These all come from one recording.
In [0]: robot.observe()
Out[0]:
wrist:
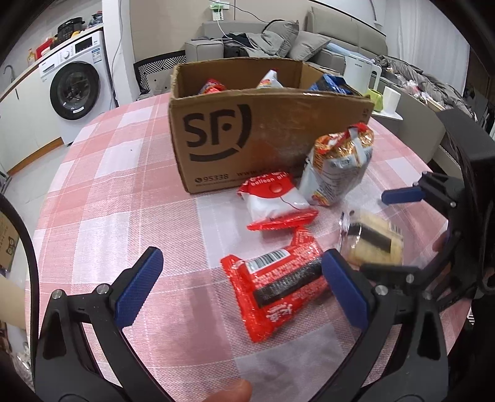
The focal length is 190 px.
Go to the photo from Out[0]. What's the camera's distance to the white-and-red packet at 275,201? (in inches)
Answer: 7.8
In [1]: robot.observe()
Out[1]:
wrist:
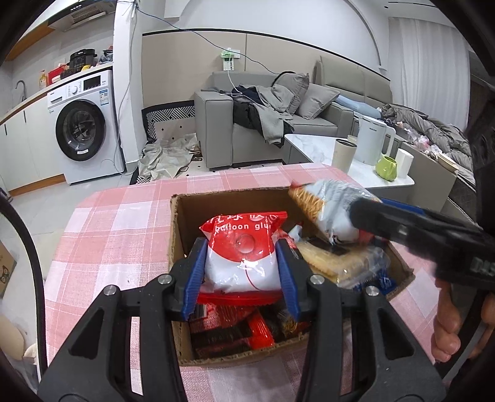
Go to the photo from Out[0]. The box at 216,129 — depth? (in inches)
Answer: 6.9
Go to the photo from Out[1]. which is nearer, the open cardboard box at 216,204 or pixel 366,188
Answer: open cardboard box at 216,204
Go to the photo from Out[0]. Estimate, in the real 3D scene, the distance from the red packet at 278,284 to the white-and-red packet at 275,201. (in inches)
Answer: 3.5
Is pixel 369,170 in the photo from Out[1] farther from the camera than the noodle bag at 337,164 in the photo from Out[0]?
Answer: Yes
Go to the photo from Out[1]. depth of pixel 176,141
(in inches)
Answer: 83.1
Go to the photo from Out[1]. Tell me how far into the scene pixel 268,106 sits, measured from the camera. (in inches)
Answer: 61.6
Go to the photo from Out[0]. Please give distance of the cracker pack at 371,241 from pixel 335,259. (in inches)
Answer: 3.7
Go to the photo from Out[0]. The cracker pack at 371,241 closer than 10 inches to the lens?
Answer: Yes
